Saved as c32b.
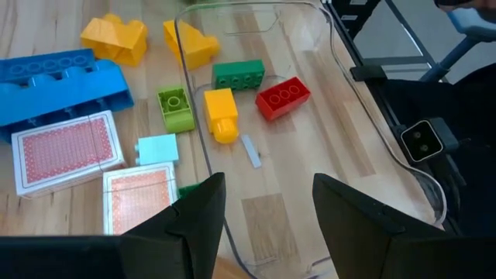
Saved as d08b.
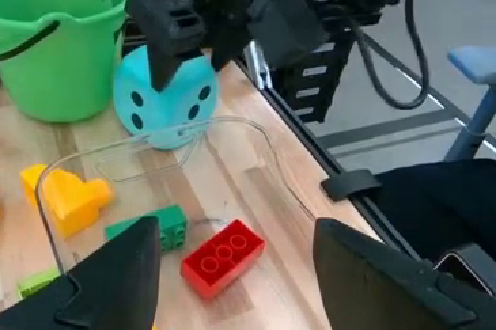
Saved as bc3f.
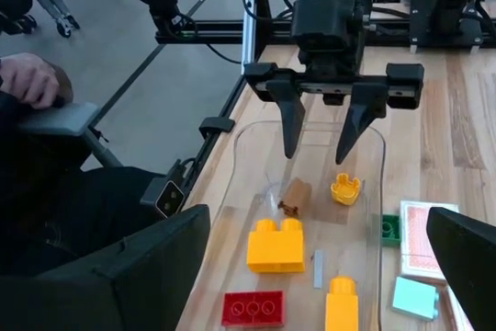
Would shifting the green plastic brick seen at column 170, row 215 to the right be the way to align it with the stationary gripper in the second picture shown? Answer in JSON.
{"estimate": true}

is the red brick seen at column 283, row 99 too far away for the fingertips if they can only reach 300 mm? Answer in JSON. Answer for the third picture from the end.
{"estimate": false}

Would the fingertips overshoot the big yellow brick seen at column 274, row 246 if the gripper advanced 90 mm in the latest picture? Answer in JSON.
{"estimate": false}

